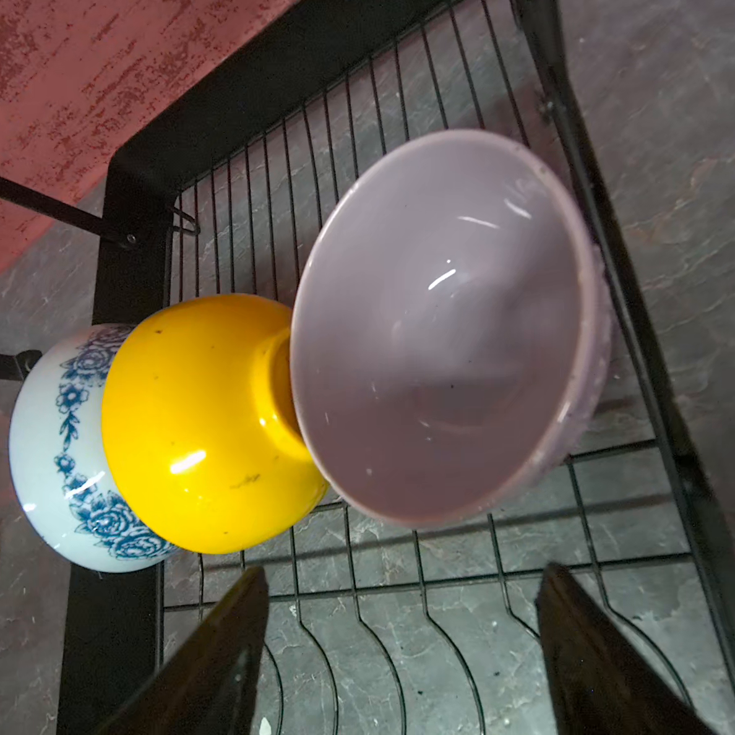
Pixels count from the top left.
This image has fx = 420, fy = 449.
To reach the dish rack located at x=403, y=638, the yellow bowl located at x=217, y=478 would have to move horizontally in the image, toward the right.
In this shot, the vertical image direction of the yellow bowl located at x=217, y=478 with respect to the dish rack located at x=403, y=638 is up.
